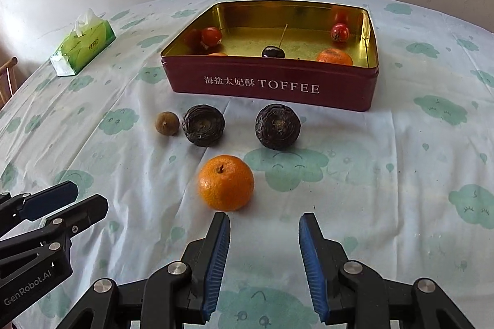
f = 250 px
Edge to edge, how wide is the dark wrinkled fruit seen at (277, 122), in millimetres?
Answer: 38 mm
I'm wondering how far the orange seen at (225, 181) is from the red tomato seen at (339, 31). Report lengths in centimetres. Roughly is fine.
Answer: 27 cm
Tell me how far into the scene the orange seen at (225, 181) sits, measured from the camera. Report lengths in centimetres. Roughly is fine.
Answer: 17 cm
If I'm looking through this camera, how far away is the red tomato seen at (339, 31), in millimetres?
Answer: 310 mm
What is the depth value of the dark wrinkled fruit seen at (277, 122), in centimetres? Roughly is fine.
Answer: 21 cm
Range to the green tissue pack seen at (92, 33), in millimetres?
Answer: 387 mm
